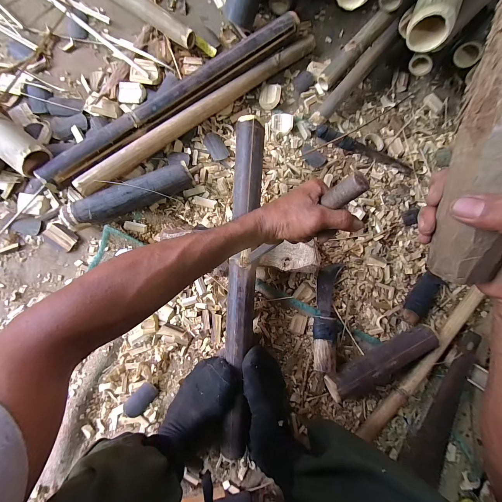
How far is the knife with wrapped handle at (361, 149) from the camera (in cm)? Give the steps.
Opposite edges: (315, 128), (410, 174)
True size ≈ 25.7 cm
Size in the image = sqrt((410 - 315)^2 + (174 - 128)^2) = 106 px
Focal length ≈ 240 px
Distance from the camera = focal length * true size / size in the image = 240 * 25.7 / 106 = 58.2 cm
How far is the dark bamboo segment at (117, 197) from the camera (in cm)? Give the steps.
Opposite edges: (61, 222), (188, 171)
True size ≈ 29.1 cm
Size in the image = sqrt((188 - 61)^2 + (222 - 171)^2) = 137 px
Distance from the camera = focal length * true size / size in the image = 240 * 29.1 / 137 = 51.0 cm
